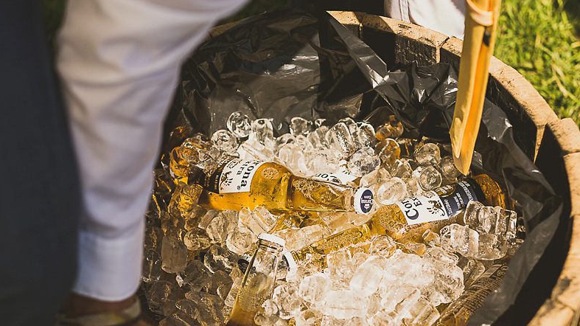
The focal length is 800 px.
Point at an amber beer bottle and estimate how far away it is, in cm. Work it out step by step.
Pixel: (414, 215)
Endpoints: (293, 256), (499, 186)
Size in the image = sqrt((499 - 293)^2 + (256 - 186)^2) = 218 px
True size: about 22.0 cm
Distance = focal length * true size / size in the image = 800 * 22.0 / 218 = 80.7 cm
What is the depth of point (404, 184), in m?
0.848
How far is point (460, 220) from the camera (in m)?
0.812
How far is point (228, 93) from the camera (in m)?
0.922
